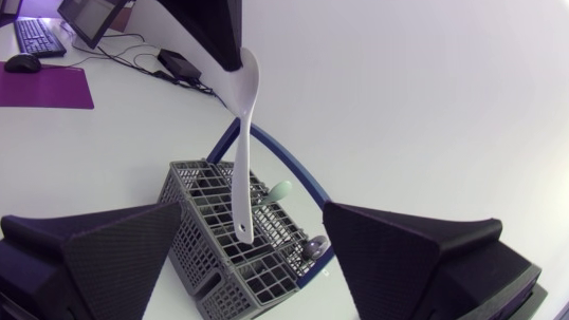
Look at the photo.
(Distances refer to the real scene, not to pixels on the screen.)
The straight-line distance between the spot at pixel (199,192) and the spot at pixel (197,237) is 0.057 m.
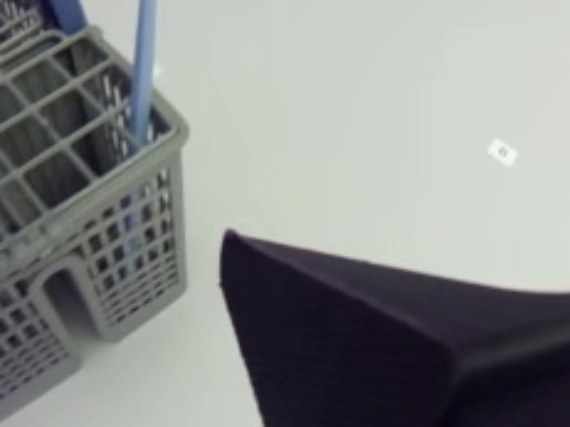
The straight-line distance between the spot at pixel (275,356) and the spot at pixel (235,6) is 0.335 m.
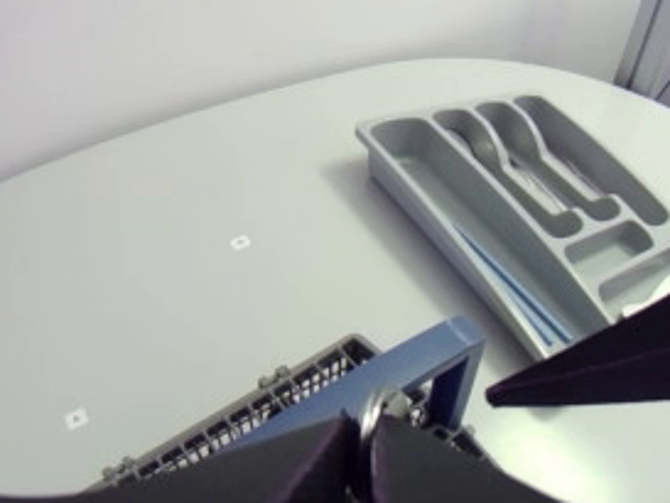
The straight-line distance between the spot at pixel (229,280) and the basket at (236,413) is 0.237 m.
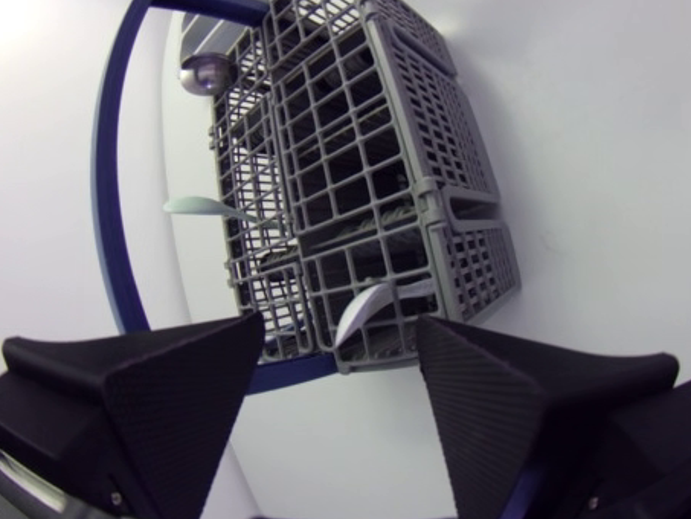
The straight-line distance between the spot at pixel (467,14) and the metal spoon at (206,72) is 0.199 m.
